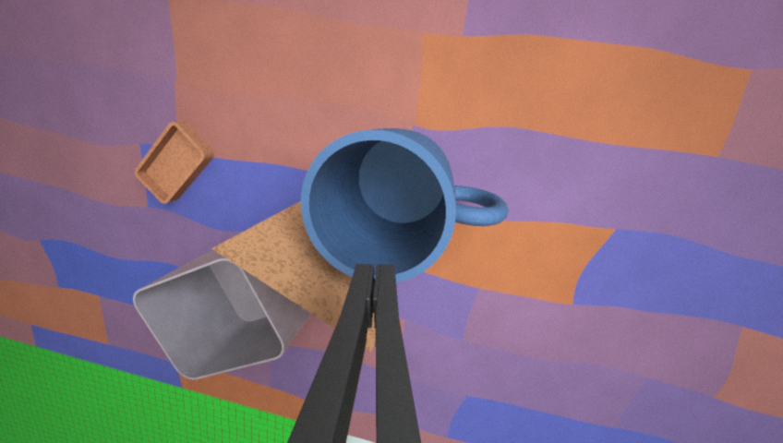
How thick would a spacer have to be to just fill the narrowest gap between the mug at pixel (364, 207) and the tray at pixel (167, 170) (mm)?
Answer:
118
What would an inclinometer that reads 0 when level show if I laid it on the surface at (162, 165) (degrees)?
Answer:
0
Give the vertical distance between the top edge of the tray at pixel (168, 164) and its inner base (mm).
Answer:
9
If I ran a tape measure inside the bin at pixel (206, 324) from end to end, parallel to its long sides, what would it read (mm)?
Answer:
95
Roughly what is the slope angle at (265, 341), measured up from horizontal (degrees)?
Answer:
90
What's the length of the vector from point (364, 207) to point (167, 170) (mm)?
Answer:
175
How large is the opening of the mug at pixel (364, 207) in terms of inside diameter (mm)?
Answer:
69
